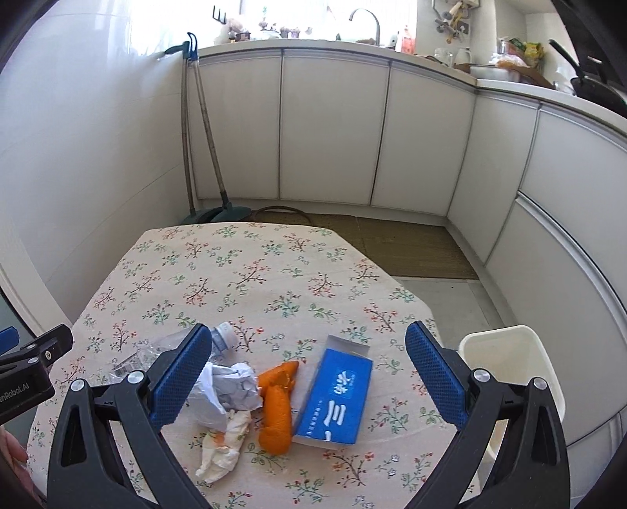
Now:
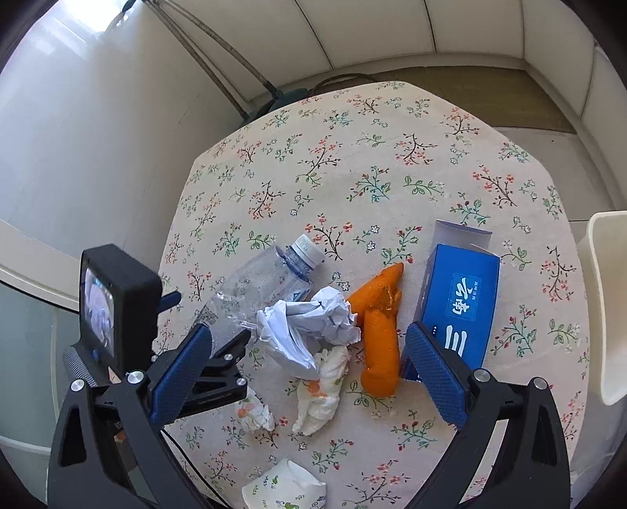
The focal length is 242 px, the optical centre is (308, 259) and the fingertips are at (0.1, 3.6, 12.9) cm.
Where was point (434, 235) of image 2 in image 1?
[325, 345]
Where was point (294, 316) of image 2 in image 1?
[215, 376]
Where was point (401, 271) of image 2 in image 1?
[297, 367]
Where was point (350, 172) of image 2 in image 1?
[271, 292]
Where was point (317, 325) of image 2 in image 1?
[231, 387]
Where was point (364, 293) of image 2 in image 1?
[267, 375]
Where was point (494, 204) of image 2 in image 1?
[377, 330]
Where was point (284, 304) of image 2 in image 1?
[211, 364]
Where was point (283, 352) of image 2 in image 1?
[206, 395]
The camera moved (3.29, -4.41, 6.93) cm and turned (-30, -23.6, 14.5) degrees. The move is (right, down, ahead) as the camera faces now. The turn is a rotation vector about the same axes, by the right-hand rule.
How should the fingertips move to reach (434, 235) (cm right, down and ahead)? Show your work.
Same point in image 1: (325, 345)
Lens distortion: too large to triangulate
Depth by eye ≈ 19.3 cm
Right of the camera ≈ 11.1 cm
Down from the camera ≈ -2.1 cm
From the fingertips = (right, down, depth) - fingertips = (11.1, -2.1, 19.3) - (0.1, 3.6, 12.9) = (11.0, -5.7, 6.4) cm
Would closing now pinch that exact spot? no
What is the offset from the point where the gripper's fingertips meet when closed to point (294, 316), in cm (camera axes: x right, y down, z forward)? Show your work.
Same point in image 1: (215, 376)
Lens distortion: too large to triangulate
Depth by eye ≈ 17.8 cm
Right of the camera = (x - centre x) · depth / focal length = (294 - 308) · 17.8 / 242 = -1.0 cm
Down from the camera = (y - centre y) · depth / focal length = (316 - 259) · 17.8 / 242 = 4.2 cm
From the fingertips = (right, down, depth) - fingertips = (-1.0, 4.2, 17.8) - (0.1, 3.6, 12.9) = (-1.1, 0.6, 4.9) cm
Would closing now pinch that exact spot? no
